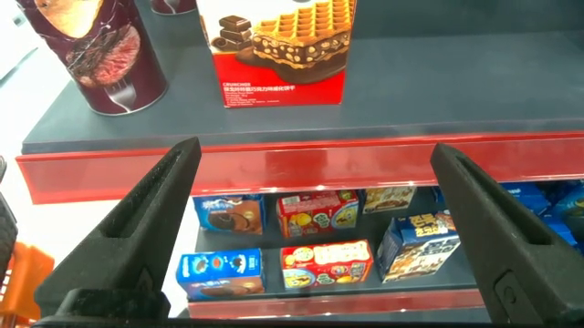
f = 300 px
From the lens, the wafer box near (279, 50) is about 20.8 centimeters away.
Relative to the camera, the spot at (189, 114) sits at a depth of 24.2 centimeters.
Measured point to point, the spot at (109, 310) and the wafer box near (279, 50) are 18.6 centimeters apart.
